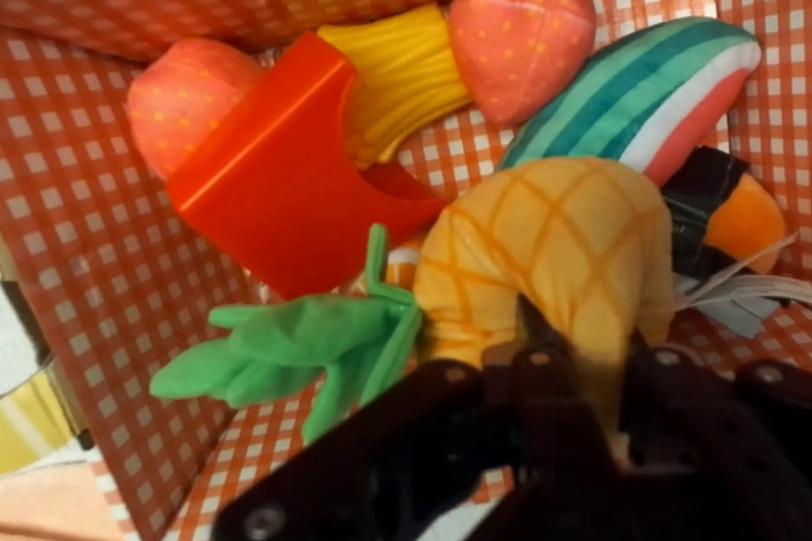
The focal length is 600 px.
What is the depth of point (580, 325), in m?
0.140
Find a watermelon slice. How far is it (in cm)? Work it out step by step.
Location: (630, 93)
Edge pixels: (586, 63), (684, 160)
Size in pixels = sqrt((684 - 586)^2 + (160 - 63)^2) = 138 px
Actual size: about 4.5 cm
Depth = focal length * actual size / size in pixels = 600 * 4.5 / 138 = 19.6 cm
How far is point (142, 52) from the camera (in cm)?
20.7
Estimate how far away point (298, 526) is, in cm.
8.4
